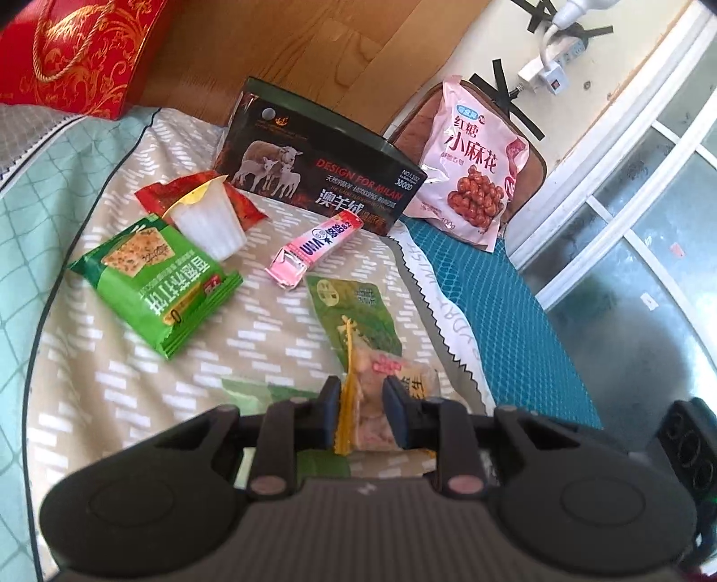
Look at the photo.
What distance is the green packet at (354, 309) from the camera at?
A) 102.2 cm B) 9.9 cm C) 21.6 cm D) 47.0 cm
C) 21.6 cm
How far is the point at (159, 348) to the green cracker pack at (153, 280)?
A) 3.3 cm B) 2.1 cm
A) 3.3 cm
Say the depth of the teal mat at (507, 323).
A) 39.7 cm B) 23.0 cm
A) 39.7 cm
